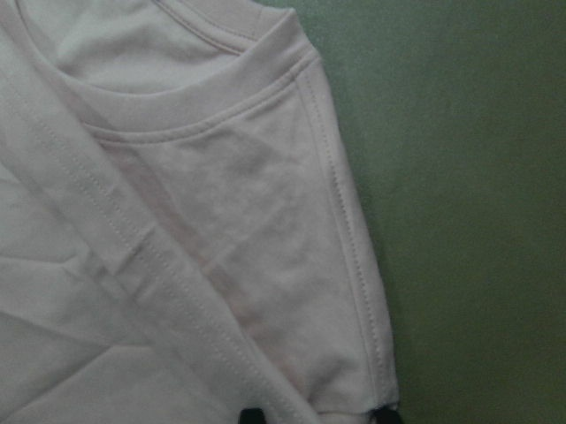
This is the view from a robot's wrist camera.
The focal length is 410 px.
Prompt: Measure the straight-line distance from the surface at (72,138) to the surface at (48,203). In inches, please. Leave out the unit.
Response: 1.2

Prompt: Measure the straight-line distance from the surface at (106,94) to the surface at (271,408). In inches, please. Leave out the unit.
Response: 5.7

Prompt: Measure the straight-line distance from the surface at (494,199) to the surface at (150,240). In inches, please. Leave out the unit.
Response: 5.3

Prompt: closer to camera: the surface at (494,199) or the surface at (106,94)?
Response: surface at (494,199)

Prompt: depth from camera for the surface at (248,410)
In inches, please. Leave out the unit.
Response: 6.0

